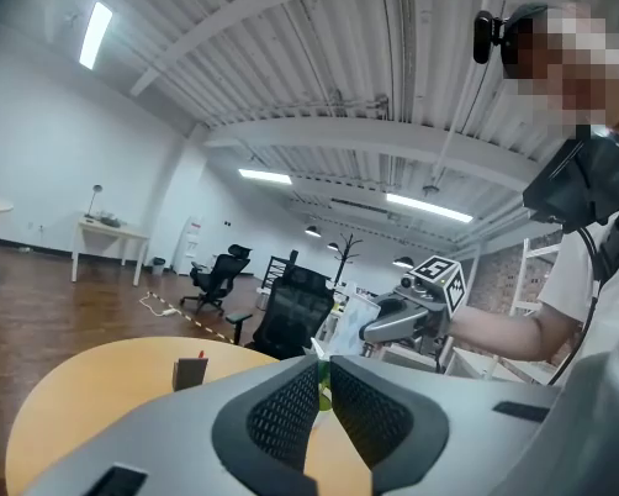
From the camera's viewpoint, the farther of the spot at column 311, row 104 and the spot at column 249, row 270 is the spot at column 249, row 270.
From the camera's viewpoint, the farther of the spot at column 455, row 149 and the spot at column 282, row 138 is the spot at column 282, row 138.
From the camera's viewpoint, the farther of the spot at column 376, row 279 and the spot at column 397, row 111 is the spot at column 376, row 279.
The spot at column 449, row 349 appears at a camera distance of 2.77 m.
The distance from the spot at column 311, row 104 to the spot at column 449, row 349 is 4.72 m.
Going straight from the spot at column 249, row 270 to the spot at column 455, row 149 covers 5.69 m.
